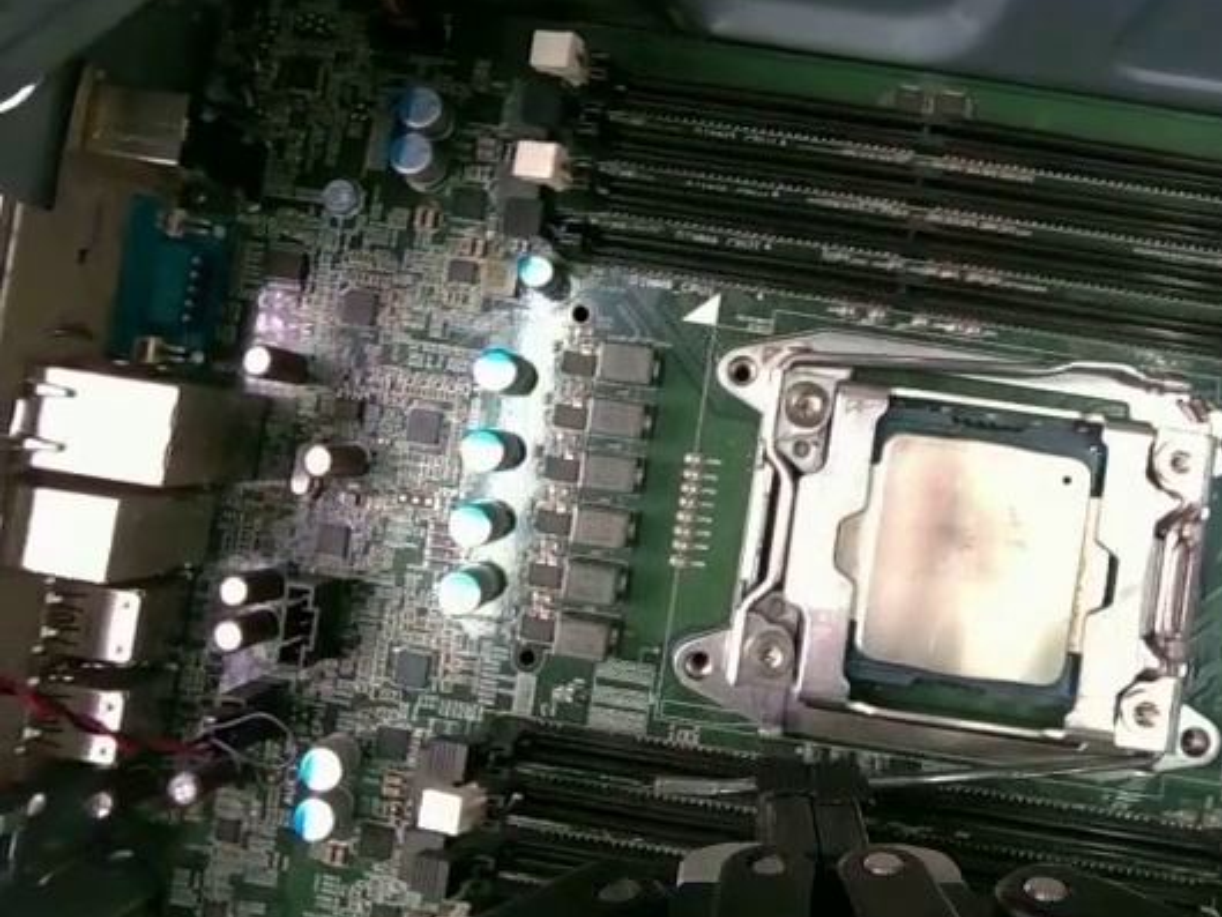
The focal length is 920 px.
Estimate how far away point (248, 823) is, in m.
0.174
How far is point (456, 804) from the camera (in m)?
0.154
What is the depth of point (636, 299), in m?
0.176
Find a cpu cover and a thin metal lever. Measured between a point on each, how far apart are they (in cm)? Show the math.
Cpu cover: at (807, 516), depth: about 16.7 cm
Thin metal lever: at (948, 779), depth: about 17.0 cm
Difference in the image plane: about 5.6 cm
Depth difference = 17.0 - 16.7 = 0.3 cm
Distance = sqrt(difference in the image plane^2 + depth difference^2) = sqrt(5.6^2 + 0.3^2) = 5.6 cm
